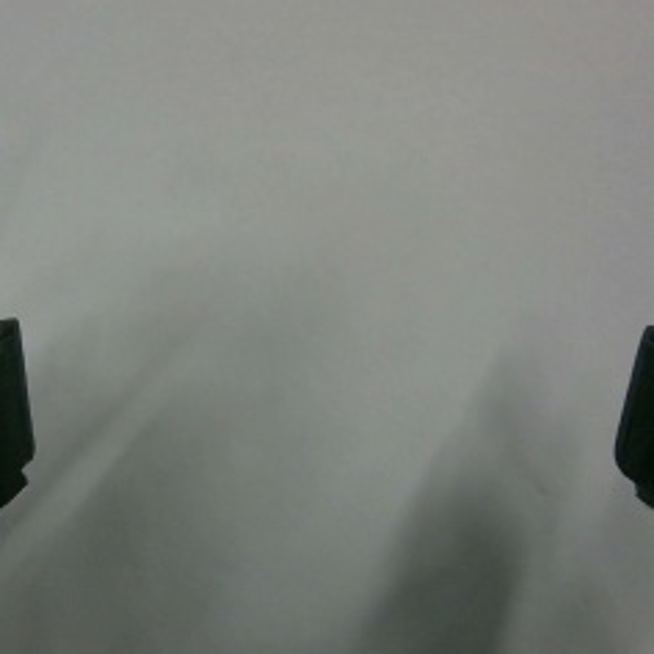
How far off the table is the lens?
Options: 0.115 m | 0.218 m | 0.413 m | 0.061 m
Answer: 0.115 m
